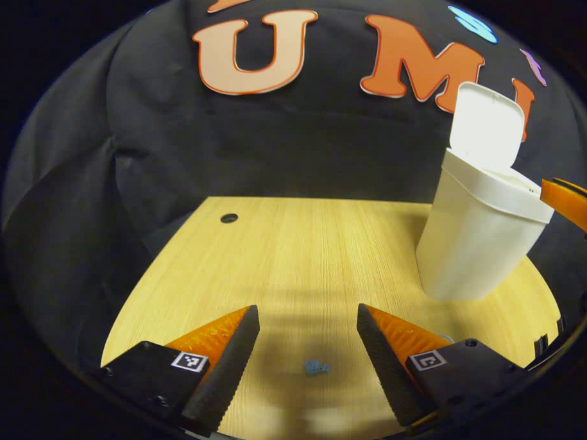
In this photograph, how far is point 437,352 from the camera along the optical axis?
0.059 m

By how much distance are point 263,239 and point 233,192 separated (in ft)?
0.712

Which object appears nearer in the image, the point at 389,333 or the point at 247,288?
the point at 389,333

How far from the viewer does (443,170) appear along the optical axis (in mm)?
314

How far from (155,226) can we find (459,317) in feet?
2.681

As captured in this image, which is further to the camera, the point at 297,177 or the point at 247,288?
the point at 297,177

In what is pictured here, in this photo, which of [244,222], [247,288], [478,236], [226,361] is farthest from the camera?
[244,222]

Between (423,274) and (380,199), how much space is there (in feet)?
1.049

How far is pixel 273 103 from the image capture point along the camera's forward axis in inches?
15.89

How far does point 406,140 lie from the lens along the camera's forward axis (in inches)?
17.24

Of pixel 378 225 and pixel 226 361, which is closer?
pixel 226 361

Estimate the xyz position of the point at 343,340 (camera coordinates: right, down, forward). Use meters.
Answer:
(0.070, 0.200, 0.244)

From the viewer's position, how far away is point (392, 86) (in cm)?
33.8

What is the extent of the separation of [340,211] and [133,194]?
23.29 inches

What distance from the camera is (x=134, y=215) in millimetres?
467

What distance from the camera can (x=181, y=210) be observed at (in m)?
0.576

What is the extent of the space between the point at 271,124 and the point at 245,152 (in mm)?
109

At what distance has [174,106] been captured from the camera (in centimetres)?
39.1

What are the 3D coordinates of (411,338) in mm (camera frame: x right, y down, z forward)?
(66, 78, 85)

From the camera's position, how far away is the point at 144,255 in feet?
1.716

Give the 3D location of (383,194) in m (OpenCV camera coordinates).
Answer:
(0.266, -0.086, 0.565)

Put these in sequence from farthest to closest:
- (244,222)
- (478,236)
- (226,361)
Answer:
(244,222), (478,236), (226,361)

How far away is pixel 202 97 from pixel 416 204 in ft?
2.337
